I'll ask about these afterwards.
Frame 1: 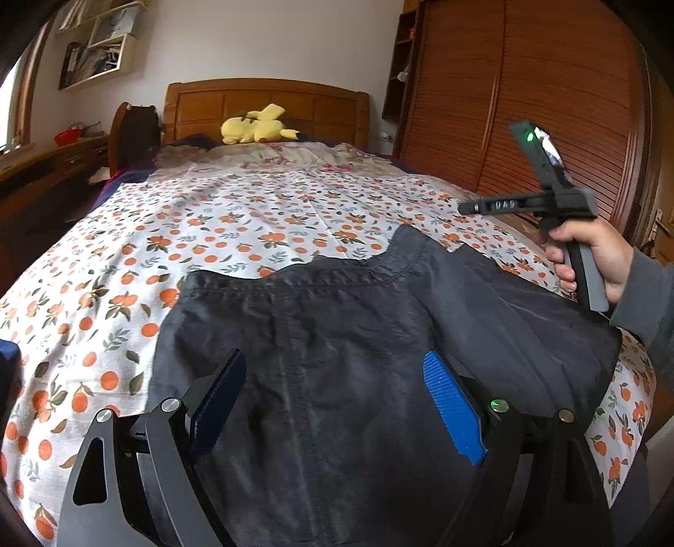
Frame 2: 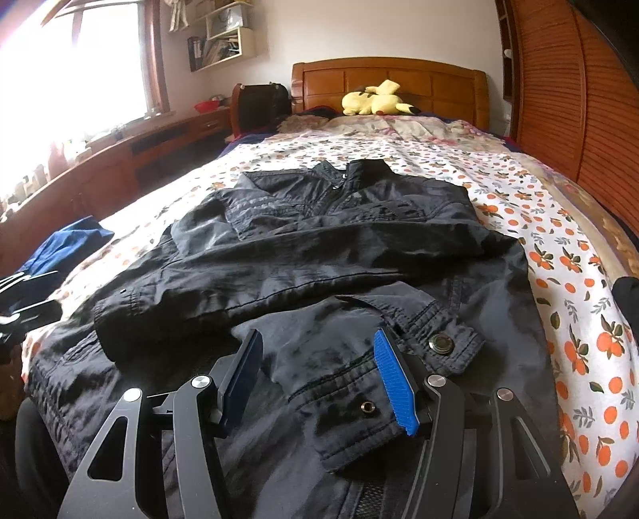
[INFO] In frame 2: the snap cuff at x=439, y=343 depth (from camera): 14.6cm
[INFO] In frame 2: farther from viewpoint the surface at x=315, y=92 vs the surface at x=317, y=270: The surface at x=315, y=92
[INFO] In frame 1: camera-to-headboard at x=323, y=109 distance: 155.9cm
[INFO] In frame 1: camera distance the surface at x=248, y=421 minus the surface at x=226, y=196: -47.6cm
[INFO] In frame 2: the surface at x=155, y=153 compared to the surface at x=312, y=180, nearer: The surface at x=312, y=180
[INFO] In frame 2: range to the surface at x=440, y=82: 119.1cm
